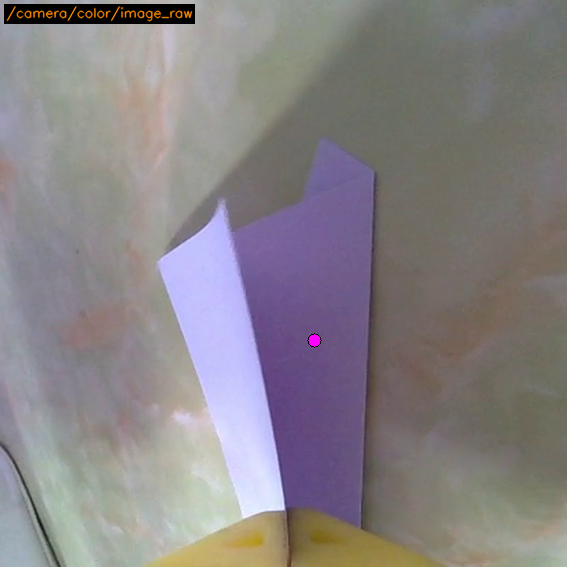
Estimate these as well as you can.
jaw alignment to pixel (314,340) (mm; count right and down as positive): 7, -14
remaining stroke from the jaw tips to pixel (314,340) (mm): 48
